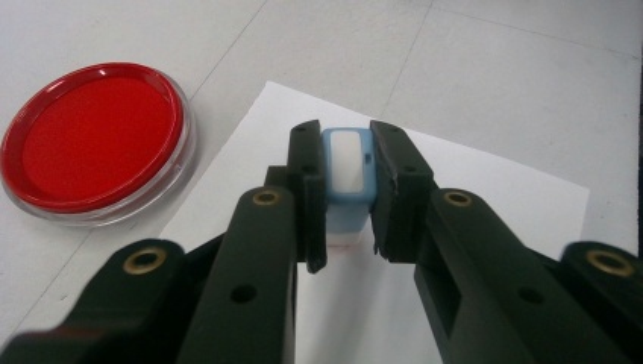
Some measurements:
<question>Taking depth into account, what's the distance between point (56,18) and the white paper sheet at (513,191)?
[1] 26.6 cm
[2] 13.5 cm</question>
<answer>[1]</answer>
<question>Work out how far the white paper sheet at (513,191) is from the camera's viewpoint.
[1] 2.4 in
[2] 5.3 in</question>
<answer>[2]</answer>
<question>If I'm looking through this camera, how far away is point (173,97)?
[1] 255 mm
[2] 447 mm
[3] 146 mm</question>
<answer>[3]</answer>
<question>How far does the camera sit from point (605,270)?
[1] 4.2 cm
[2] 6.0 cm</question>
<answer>[2]</answer>
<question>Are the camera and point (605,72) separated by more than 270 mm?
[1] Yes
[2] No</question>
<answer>[2]</answer>
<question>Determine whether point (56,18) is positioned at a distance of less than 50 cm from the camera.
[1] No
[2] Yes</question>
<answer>[2]</answer>
